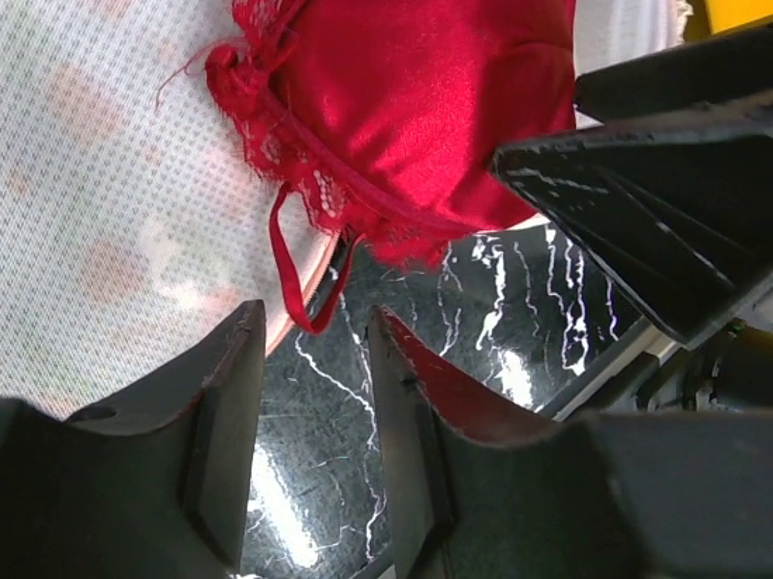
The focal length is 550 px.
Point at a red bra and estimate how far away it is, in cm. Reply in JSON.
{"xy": [405, 48], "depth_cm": 16.5}
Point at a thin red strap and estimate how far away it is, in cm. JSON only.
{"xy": [290, 283], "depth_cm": 18.5}
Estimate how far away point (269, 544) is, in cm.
22.8
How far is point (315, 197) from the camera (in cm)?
18.1
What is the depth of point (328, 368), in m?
0.225
